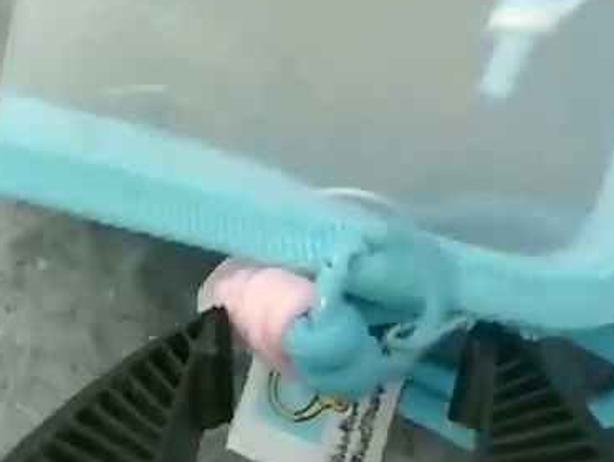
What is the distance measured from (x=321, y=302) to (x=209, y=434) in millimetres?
47

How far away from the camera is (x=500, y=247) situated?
0.139m

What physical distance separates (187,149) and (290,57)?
0.028 metres

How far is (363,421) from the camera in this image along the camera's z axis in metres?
0.145

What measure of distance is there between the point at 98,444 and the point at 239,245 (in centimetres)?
5.1

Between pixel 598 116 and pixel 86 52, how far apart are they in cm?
10.7

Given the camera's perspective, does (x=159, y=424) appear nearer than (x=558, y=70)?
Yes

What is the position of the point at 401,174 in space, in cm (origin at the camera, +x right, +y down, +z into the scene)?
(1.8, -1.1, 14.5)

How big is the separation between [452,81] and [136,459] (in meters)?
0.090

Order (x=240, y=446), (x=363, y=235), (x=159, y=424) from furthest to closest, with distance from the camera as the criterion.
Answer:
(x=240, y=446)
(x=363, y=235)
(x=159, y=424)

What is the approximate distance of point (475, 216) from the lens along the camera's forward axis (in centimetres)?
14.1

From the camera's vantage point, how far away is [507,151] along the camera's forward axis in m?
0.140

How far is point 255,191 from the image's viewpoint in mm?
142

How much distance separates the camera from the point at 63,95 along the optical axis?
165 millimetres

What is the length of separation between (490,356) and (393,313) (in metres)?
0.022

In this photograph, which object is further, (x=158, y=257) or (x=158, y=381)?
(x=158, y=257)

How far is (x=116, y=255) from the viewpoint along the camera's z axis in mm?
163

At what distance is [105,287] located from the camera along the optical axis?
0.163m

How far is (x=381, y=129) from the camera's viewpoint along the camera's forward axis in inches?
5.78

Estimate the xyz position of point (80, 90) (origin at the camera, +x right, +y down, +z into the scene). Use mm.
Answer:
(-50, -31, 164)

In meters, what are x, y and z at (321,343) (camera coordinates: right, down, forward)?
(0.002, 0.019, 0.124)

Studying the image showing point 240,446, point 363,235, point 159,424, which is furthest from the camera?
point 240,446
